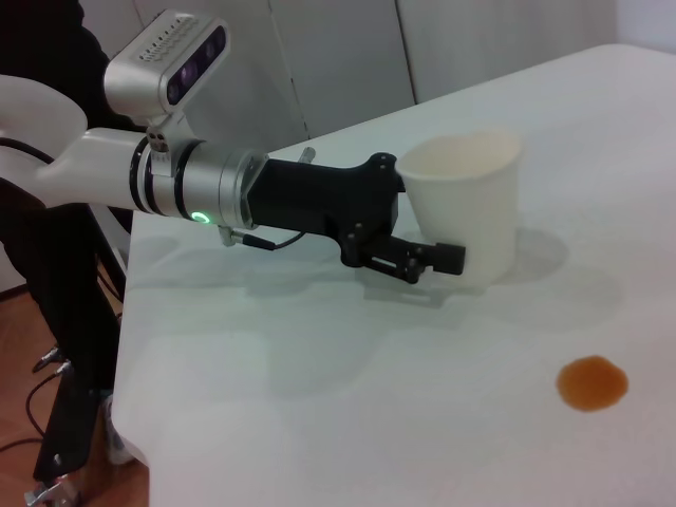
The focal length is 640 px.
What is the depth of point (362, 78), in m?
2.037
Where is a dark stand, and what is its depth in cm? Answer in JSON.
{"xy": [63, 424], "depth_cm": 146.3}
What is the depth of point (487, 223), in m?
0.375
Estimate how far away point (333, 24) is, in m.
1.939
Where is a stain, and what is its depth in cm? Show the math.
Position in the image: (592, 383)
Opposite edges: (559, 393), (624, 374)
Apparent span = sqrt((624 - 559)^2 + (393 - 374)^2) = 68 px
Physical span ≈ 3.3 cm
Depth = focal length * physical span / apparent span = 640 * 3.3 / 68 = 31.1 cm
